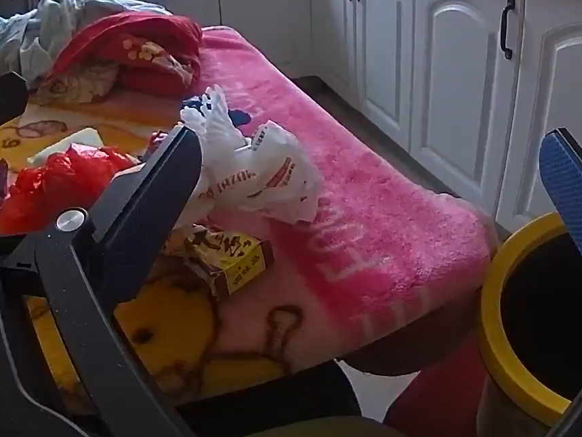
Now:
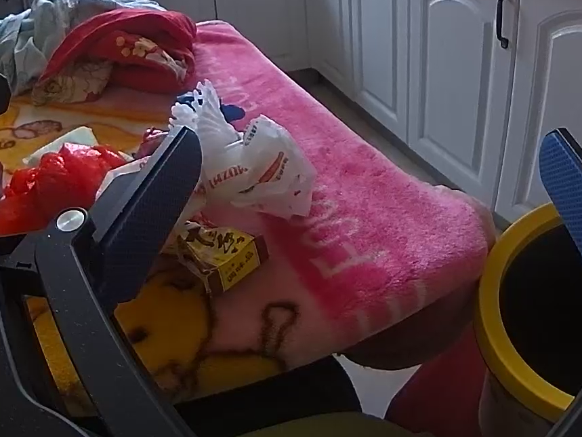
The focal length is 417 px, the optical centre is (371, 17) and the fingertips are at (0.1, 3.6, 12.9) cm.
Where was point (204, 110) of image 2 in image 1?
[213, 115]
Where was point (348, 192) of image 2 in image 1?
[354, 198]
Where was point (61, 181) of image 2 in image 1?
[69, 181]
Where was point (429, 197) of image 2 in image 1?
[434, 204]
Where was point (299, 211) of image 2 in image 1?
[305, 216]
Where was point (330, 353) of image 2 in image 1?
[333, 358]
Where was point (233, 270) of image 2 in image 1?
[239, 273]
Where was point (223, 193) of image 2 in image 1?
[231, 197]
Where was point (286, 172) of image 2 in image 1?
[293, 178]
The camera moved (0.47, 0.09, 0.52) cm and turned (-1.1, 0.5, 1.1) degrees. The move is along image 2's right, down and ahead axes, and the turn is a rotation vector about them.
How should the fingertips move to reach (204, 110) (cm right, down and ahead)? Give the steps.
In image 1: (213, 115)
Lens distortion: too large to triangulate
Depth by eye ~ 27.6 cm
Right of the camera ~ -12.0 cm
Down from the camera ~ 6.7 cm
From the fingertips = (right, down, depth) - fingertips = (-12.0, 6.7, 27.6) - (0.1, 3.6, 12.9) = (-12.1, 3.1, 14.7) cm
Between the fingers? no
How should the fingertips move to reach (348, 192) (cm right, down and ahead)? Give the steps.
In image 1: (354, 198)
Lens distortion: too large to triangulate
Depth by eye ~ 34.1 cm
Right of the camera ~ -2.0 cm
Down from the camera ~ 15.3 cm
From the fingertips = (right, down, depth) - fingertips = (-2.0, 15.3, 34.1) - (0.1, 3.6, 12.9) = (-2.1, 11.7, 21.2) cm
Between the fingers? no
